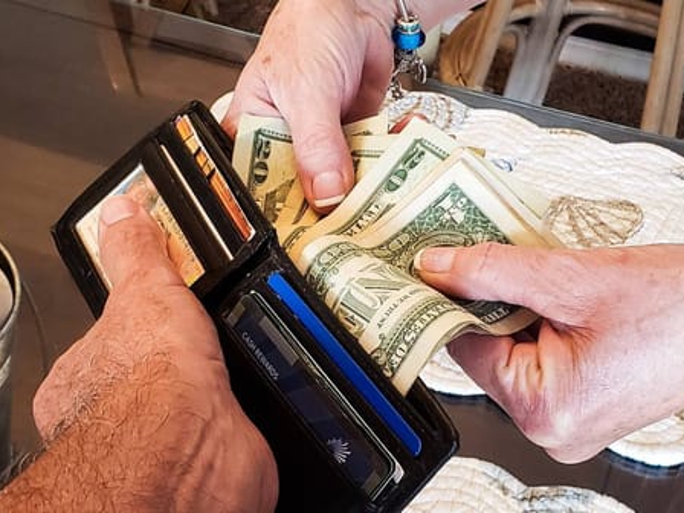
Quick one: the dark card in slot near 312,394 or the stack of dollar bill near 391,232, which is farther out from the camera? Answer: The stack of dollar bill.
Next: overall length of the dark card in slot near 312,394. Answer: About 8.3 centimetres.
